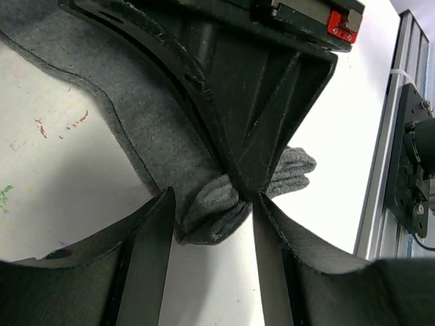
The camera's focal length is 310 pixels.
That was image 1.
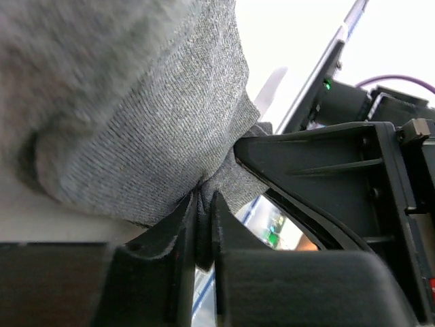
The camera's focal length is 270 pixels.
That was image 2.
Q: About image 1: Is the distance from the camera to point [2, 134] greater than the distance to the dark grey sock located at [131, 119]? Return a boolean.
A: False
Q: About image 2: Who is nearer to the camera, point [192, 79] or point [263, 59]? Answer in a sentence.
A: The nearer to the camera, of point [192, 79] and point [263, 59], is point [192, 79].
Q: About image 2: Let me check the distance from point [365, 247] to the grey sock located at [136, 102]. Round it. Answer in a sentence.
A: The segment joining point [365, 247] and the grey sock located at [136, 102] has a length of 12 centimetres.
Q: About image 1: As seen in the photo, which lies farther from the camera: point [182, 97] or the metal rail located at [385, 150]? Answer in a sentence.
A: Comparing the metal rail located at [385, 150] and point [182, 97], the more distant object is the metal rail located at [385, 150].
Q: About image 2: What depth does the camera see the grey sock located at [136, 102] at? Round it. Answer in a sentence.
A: The grey sock located at [136, 102] has a depth from the camera of 9 centimetres.
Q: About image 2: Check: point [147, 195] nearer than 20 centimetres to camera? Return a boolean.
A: True
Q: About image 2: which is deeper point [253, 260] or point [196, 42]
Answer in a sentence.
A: Of point [253, 260] and point [196, 42], the one with the larger depth is point [196, 42].
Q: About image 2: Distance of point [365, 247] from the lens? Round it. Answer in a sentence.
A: The image puts point [365, 247] at a depth of 13 centimetres.
